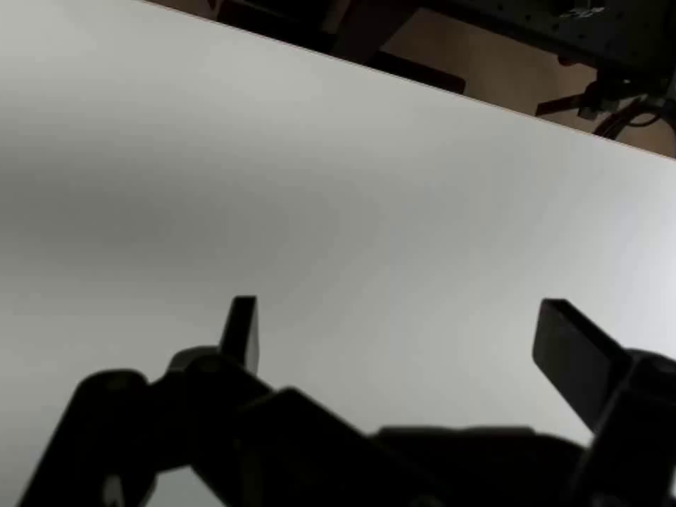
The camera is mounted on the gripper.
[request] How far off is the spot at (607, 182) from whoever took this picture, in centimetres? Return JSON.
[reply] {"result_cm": 60.8}
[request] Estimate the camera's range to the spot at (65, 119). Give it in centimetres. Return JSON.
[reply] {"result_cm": 50.0}
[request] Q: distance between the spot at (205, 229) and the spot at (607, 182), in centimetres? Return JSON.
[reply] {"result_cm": 45.4}
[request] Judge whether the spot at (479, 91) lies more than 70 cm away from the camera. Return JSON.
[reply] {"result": true}
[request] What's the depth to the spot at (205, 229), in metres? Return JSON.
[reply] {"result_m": 0.554}
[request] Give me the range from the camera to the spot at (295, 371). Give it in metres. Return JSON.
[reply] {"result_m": 0.600}
